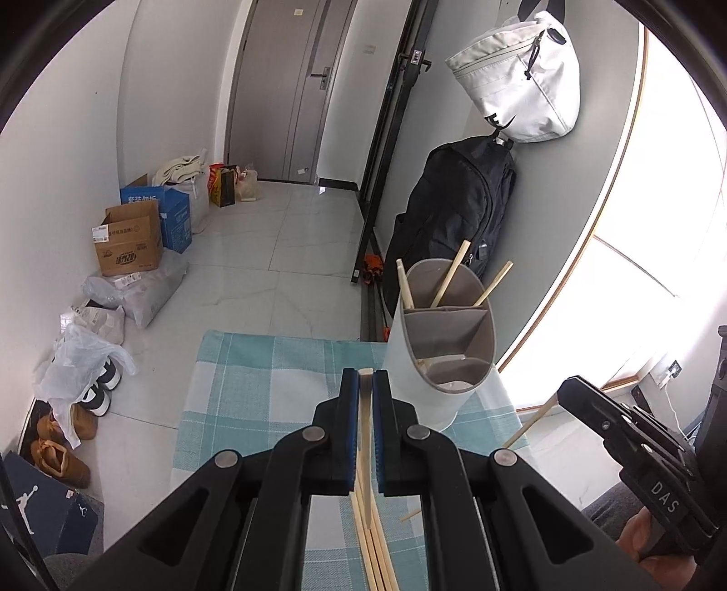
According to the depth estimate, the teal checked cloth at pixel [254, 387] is 31 cm from the camera.
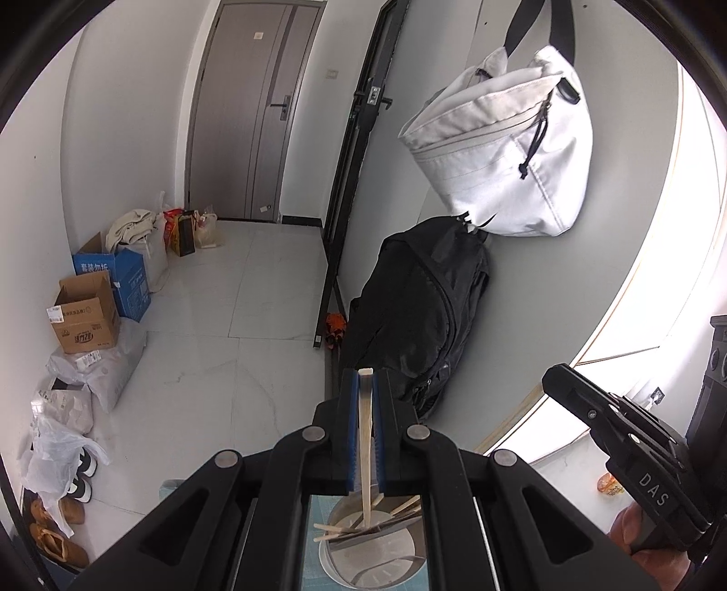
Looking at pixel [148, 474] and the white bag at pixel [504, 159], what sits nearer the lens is the white bag at pixel [504, 159].
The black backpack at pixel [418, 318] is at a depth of 40 cm.
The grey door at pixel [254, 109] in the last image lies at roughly 162 cm from the camera.
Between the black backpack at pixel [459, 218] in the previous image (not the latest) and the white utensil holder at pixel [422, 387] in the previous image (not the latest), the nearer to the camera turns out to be the white utensil holder.
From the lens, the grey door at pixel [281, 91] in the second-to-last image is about 169 cm away.
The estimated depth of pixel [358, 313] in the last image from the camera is 60 cm.
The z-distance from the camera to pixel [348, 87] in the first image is 173 cm.
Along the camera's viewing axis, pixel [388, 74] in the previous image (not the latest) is 165 cm out.
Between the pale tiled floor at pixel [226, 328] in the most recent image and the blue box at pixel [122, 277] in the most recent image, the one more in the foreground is the blue box.
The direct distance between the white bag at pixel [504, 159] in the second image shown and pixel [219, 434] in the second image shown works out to 97 cm.
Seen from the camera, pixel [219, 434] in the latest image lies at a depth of 75 cm.
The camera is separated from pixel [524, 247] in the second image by 36 cm.
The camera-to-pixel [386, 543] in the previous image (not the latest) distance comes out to 20 cm.
